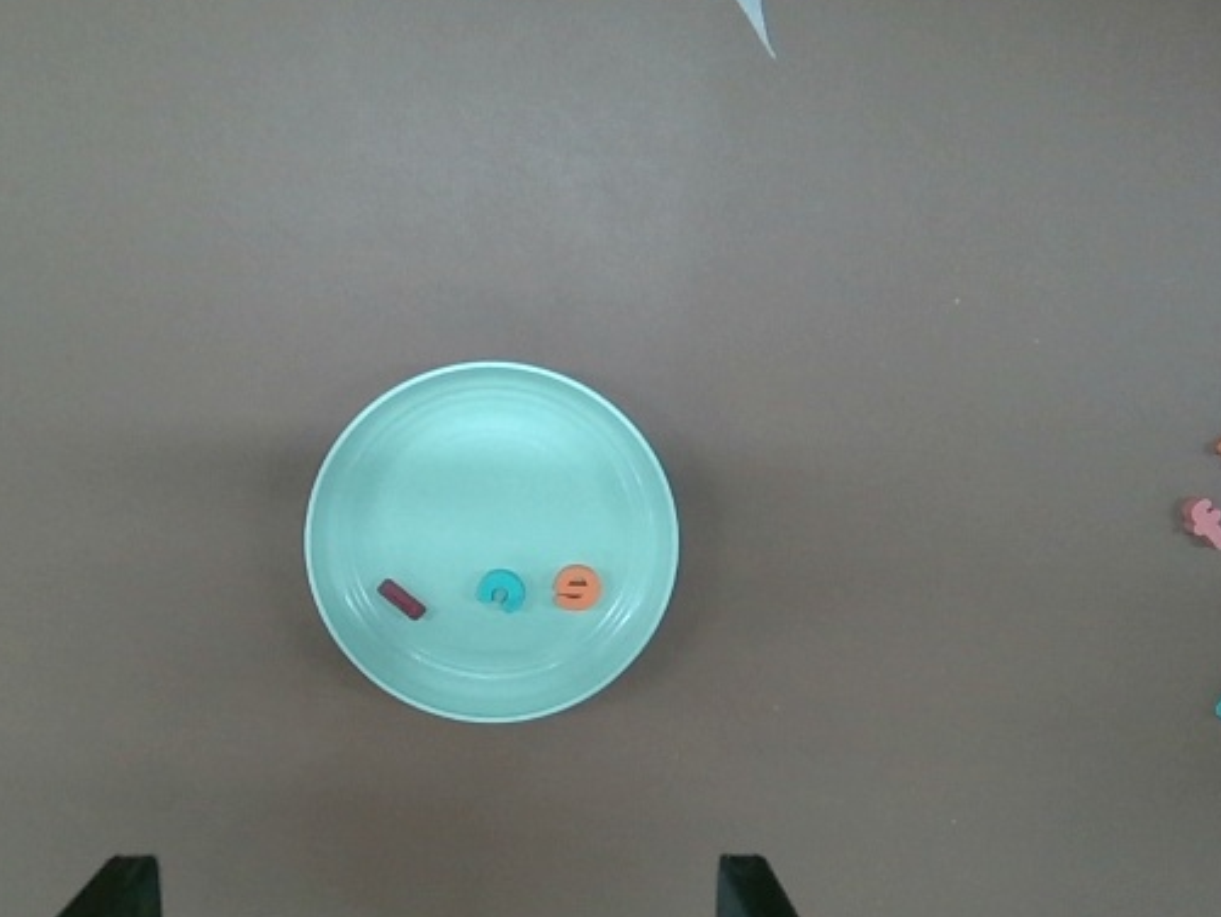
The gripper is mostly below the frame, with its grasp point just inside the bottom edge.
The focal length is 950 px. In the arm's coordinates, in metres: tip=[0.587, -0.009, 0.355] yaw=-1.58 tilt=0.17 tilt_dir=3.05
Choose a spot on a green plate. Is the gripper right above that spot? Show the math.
Green plate: at (485, 465)
Where the gripper would land: (490, 464)
Gap right in the image ≈ -0.003 m
Gap up in the image ≈ -0.001 m
Image right, in the arm's axes = (cos(yaw), sin(yaw)) = (cos(-1.58), sin(-1.58)) = (-0.009, -1.000)
Image up, in the arm's axes = (-sin(yaw), cos(yaw)) = (1.000, -0.009)
Move = gap right × image right + gap up × image up = -0.003 × (-0.009, -1.000) + (-0.001) × (1.000, -0.009) = (-0.001, 0.003) m
New position = tip + move = (0.587, -0.009) + (-0.001, 0.003) = (0.586, -0.006) m
Length of the move = √((-0.001)² + 0.003²) = 0.003 m
Lined up (within 0.02 m)? 0.003 < 0.02, so yes
